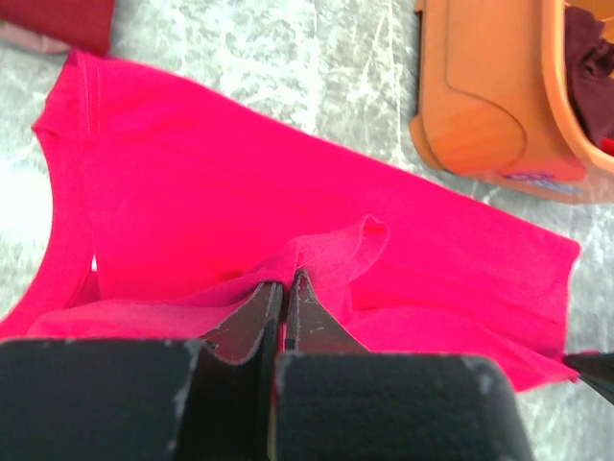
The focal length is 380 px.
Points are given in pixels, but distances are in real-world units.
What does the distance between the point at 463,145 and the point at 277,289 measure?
0.313 metres

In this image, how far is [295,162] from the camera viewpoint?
1.117 feet

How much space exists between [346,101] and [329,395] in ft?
1.245

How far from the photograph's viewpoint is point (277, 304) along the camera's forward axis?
107 millimetres

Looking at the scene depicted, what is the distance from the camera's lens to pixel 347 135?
1.238 ft

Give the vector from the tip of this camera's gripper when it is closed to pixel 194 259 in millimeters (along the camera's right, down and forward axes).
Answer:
(-81, 3, 143)

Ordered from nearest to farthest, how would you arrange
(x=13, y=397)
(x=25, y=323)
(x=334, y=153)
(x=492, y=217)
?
(x=13, y=397) < (x=25, y=323) < (x=334, y=153) < (x=492, y=217)

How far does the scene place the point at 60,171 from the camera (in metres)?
0.257

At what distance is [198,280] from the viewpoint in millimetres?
293

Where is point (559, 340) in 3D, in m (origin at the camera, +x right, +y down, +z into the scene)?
(0.369, 0.156, 0.539)

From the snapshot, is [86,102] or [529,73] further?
[529,73]

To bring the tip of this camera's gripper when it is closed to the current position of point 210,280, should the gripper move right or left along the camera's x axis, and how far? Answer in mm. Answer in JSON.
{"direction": "left", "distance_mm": 69}

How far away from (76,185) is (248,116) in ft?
0.465

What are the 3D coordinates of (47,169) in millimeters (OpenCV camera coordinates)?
(-177, -43, 255)

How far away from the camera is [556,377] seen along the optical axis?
47.0 centimetres

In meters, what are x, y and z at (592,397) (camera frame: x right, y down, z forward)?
(0.453, 0.259, 0.587)

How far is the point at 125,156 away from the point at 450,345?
1.213 ft

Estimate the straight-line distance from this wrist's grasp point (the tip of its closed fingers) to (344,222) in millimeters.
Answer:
221

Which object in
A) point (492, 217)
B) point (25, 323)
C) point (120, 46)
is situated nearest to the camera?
point (25, 323)

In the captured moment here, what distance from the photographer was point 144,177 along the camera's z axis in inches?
11.04

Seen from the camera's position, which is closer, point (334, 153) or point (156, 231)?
point (156, 231)

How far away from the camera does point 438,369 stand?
0.106ft

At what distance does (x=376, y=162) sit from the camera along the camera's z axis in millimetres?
386

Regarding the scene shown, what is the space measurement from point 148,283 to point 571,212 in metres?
0.615

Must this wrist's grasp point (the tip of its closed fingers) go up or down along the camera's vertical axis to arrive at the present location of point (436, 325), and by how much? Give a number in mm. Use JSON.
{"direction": "down", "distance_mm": 83}

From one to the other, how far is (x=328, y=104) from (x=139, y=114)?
0.581 ft

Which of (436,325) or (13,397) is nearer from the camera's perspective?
(13,397)
